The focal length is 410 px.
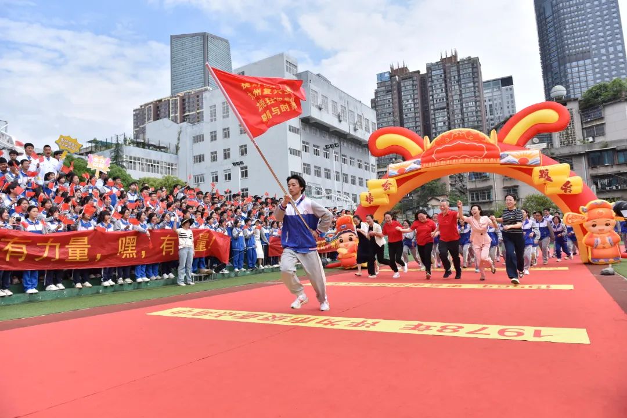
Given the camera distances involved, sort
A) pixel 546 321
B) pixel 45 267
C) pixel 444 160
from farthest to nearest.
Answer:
pixel 444 160 > pixel 45 267 > pixel 546 321

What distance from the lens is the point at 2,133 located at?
26609 millimetres

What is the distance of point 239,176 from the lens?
40.9m

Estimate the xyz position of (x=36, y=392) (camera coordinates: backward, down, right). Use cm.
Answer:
(-283, 126, -191)

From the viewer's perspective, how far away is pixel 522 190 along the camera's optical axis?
42.4 m

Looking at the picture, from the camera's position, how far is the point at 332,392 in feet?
8.55

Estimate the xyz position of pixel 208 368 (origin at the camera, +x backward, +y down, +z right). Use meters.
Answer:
(-3.19, 1.24, -0.82)

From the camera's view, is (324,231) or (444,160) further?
(444,160)

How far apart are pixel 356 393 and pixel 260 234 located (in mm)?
11539

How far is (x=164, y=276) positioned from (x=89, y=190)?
9.65 feet

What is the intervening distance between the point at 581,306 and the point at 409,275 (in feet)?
18.3

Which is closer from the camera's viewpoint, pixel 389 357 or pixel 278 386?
pixel 278 386

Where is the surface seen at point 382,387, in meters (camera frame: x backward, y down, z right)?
(-2.65, 1.15, 0.45)

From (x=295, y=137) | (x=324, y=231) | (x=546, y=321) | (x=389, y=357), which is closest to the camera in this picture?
(x=389, y=357)

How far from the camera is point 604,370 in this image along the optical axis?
281cm

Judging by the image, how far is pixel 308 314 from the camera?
17.6 ft

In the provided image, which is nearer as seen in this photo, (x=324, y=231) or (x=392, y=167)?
(x=324, y=231)

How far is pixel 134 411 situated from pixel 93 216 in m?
7.84

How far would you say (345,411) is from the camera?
230 centimetres

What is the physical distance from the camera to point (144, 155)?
43656mm

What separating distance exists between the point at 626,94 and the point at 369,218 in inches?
1824

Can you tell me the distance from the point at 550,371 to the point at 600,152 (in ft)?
150

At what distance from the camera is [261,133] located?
6.54m
